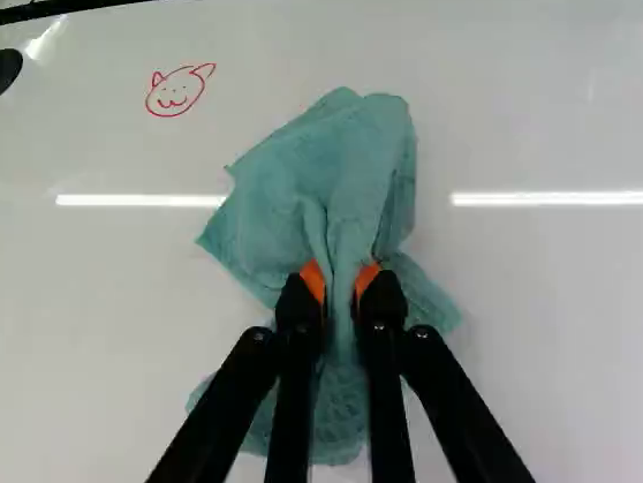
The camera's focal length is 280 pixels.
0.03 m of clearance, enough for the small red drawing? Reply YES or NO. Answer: NO.
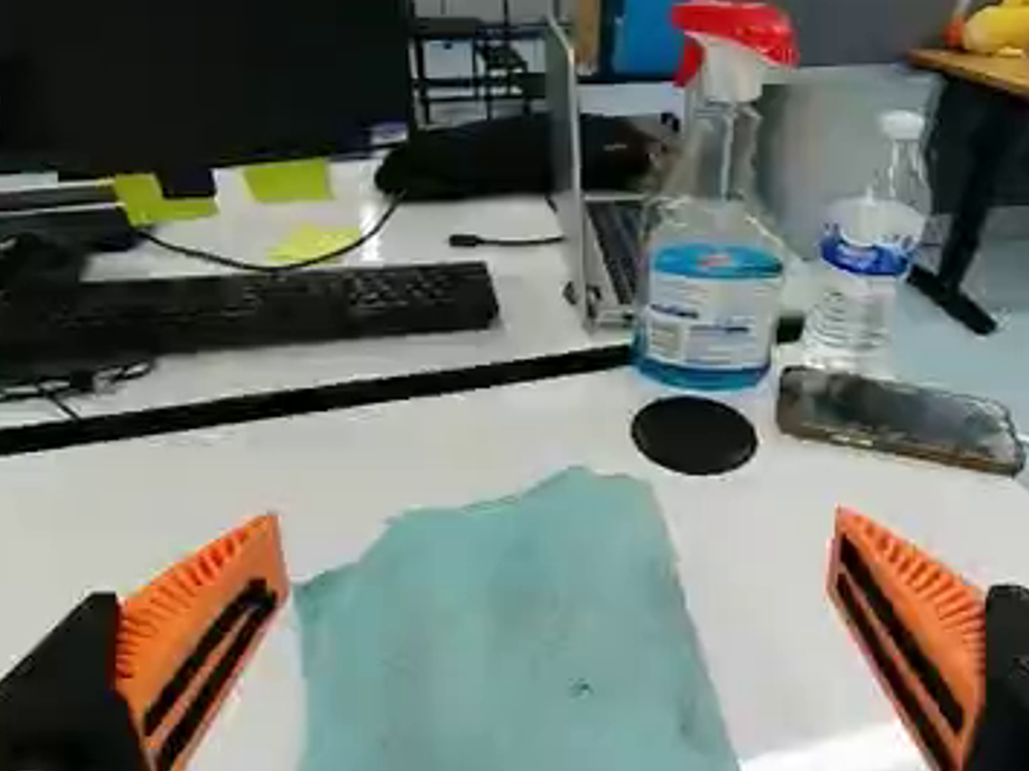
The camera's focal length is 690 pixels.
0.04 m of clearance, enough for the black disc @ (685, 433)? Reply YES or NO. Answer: NO.
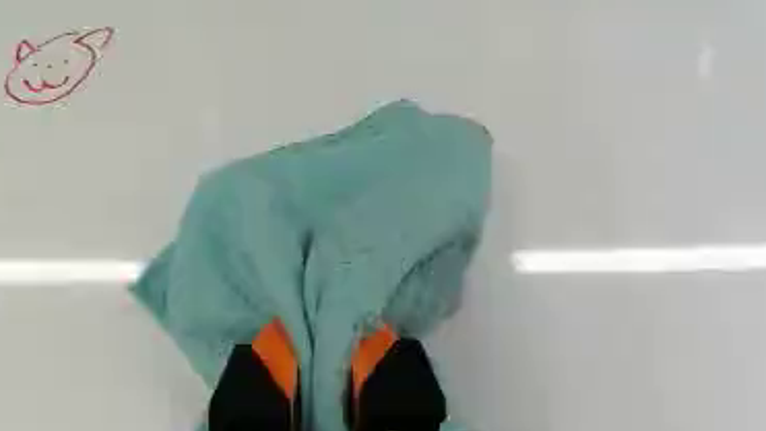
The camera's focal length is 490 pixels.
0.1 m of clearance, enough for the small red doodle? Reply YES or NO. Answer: YES.
